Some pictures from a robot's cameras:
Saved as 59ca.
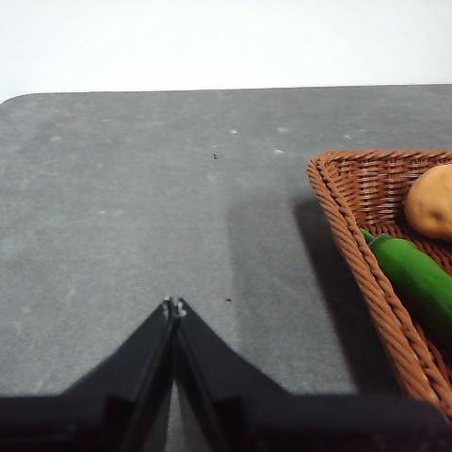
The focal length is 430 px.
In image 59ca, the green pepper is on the right.
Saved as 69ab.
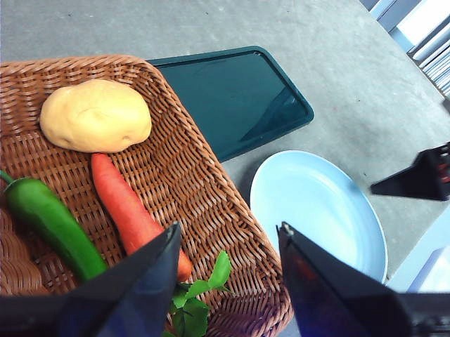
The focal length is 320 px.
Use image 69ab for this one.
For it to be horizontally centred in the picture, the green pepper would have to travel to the right.
